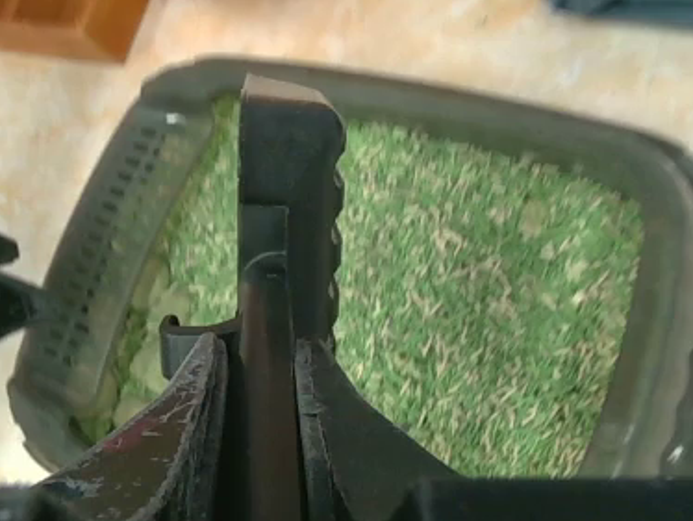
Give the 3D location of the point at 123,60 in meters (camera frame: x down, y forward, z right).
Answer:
(-0.156, 0.550, -0.174)

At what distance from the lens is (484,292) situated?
0.360 metres

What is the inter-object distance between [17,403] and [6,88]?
333 mm

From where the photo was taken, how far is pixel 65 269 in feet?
1.366

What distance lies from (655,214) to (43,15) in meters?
0.496

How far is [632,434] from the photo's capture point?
0.814 feet

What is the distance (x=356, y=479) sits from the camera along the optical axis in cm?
7.8

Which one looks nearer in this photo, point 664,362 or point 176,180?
point 664,362

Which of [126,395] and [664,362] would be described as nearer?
[664,362]

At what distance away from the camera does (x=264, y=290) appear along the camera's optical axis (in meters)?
0.152

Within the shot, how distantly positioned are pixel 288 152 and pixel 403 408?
217mm

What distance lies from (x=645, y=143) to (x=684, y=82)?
0.330ft

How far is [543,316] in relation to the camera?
1.150ft

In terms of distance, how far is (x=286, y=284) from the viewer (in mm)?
155

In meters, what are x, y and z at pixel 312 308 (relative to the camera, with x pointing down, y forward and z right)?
(0.012, 0.178, -0.009)

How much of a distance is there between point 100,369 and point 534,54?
302mm

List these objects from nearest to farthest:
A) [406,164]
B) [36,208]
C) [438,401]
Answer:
[438,401], [406,164], [36,208]

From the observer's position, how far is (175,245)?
1.461 ft

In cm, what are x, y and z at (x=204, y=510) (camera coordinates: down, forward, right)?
(2.8, 8.2, -1.6)

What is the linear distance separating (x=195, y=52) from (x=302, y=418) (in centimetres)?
47.0

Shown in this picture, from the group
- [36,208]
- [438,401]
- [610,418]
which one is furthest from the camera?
[36,208]

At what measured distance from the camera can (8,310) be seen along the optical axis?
0.351 metres

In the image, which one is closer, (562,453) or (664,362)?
(664,362)
